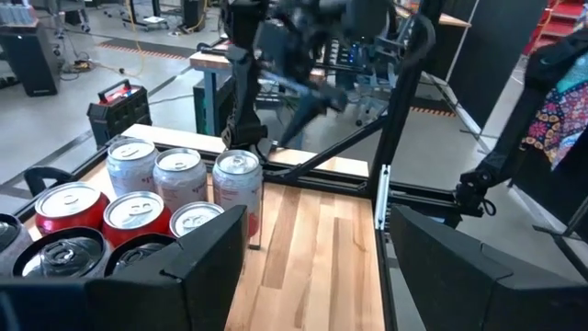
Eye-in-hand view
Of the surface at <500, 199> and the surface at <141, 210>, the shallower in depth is the surface at <141, 210>.
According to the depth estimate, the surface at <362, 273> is 0.59 m from the camera.
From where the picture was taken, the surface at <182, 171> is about 0.36 m away.
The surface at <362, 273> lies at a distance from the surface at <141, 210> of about 0.44 m.
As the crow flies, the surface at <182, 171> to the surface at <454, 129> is 3.58 m.
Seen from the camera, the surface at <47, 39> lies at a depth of 3.06 m.
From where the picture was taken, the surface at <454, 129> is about 3.34 m away.
